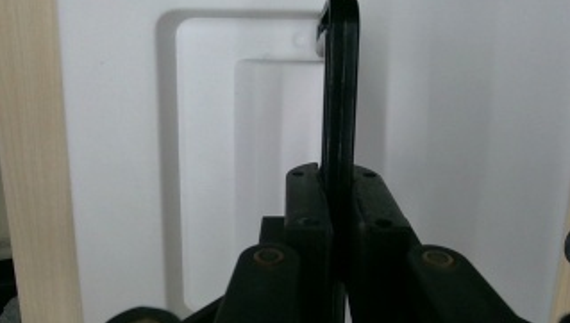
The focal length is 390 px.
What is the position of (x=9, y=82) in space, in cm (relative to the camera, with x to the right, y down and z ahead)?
(-21.6, -6.2, 30.7)

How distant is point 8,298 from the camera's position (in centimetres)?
54.3

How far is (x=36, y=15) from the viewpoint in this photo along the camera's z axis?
0.302m

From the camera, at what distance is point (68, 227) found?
32.6cm

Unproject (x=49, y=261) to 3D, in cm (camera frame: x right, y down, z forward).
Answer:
(-20.0, 8.5, 32.9)

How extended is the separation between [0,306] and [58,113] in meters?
0.387

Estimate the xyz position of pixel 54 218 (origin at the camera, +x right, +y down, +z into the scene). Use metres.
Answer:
(-0.192, 0.048, 0.324)

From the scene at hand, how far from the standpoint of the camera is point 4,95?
308mm

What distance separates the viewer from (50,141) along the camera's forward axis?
1.035 ft

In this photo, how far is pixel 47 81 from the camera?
30.9 centimetres

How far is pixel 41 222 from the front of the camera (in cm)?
32.4

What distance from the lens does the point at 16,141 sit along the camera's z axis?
0.314 meters

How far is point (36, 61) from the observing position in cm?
30.6
